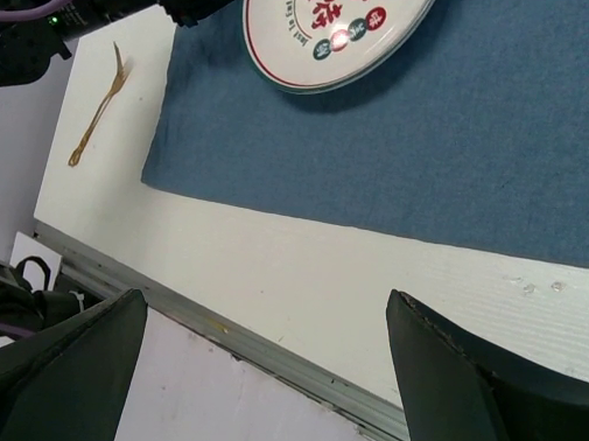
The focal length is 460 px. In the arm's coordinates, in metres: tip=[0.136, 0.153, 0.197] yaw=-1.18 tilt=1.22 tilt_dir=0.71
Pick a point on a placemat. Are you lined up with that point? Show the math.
Placemat: at (500, 135)
Spot straight below the gripper: (465, 327)
Offset right in the picture: about 0.033 m
Offset up in the picture: about 0.119 m
Picture right, in the arm's axes = (cos(yaw), sin(yaw)) = (cos(-1.18), sin(-1.18)) = (0.381, -0.925)
Picture up, in the arm's axes = (-sin(yaw), cos(yaw)) = (0.925, 0.381)
Move = offset right * picture right + offset up * picture up = 0.033 * (0.381, -0.925) + 0.119 * (0.925, 0.381) = (0.123, 0.015) m
Goal = tip + move = (0.136, 0.153) + (0.123, 0.015) = (0.259, 0.168) m
Distance to move = sqrt(0.123^2 + 0.015^2) = 0.124 m
Lined up (within 0.02 m)? 0.124 >= 0.02, so no
